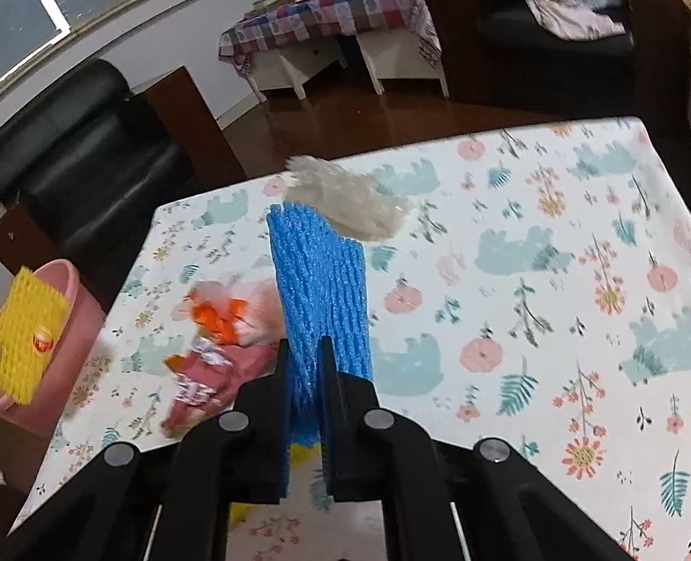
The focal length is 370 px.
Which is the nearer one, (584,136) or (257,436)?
(257,436)

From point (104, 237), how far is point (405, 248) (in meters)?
1.12

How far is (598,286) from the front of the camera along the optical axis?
0.18 meters

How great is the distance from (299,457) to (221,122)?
2.18 m

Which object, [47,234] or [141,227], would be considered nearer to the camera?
[47,234]

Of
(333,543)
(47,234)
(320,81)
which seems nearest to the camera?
(333,543)

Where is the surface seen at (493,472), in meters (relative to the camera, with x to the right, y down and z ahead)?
(0.030, 0.038, 0.063)

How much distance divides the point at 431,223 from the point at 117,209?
1.11 m

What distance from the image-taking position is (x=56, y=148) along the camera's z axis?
3.782ft

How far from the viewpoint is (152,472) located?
0.210 feet

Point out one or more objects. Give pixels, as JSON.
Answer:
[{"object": "blue foam mesh sleeve", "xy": [320, 281]}]

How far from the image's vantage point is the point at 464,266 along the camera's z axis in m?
0.23

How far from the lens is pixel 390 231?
0.27m

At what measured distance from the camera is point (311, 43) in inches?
70.24

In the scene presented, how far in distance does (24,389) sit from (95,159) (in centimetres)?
148.7

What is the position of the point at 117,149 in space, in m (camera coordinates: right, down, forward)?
(-0.967, -0.553, 1.298)

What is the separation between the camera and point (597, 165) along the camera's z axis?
9.33 inches

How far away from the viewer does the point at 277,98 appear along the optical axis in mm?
2057
